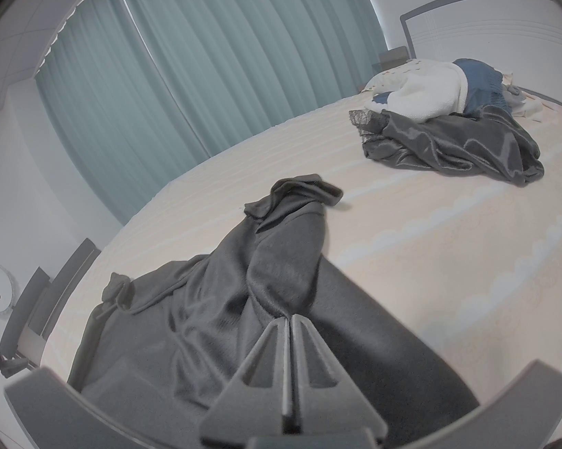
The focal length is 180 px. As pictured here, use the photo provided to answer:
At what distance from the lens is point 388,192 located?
165mm

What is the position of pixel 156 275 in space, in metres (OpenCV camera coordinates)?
(-0.176, 0.072, 0.215)

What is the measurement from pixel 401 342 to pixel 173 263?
0.255 m

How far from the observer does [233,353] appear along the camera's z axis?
97mm

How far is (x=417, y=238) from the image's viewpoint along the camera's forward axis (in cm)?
11.4

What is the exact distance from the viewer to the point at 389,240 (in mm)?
125

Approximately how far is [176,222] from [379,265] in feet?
1.373

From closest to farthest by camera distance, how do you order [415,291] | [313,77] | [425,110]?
[415,291] → [425,110] → [313,77]

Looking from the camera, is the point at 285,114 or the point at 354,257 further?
the point at 285,114

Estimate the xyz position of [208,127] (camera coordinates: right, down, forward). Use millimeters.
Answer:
(-598, -795, 1295)

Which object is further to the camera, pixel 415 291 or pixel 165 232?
pixel 165 232

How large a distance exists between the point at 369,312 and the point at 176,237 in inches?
13.30

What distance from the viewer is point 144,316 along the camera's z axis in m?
0.173

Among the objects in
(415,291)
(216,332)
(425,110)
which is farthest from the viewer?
(425,110)

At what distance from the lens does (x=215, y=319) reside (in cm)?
11.4

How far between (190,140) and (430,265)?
170.4 cm

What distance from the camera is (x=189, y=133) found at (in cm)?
130.9

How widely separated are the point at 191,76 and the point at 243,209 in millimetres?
1484

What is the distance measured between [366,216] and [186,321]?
0.612 feet

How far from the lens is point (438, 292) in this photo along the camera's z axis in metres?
0.081

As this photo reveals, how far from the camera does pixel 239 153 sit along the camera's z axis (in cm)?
71.6

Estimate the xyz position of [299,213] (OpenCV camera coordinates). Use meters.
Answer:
(0.017, -0.010, 0.163)

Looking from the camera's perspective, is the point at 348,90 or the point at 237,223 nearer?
the point at 237,223
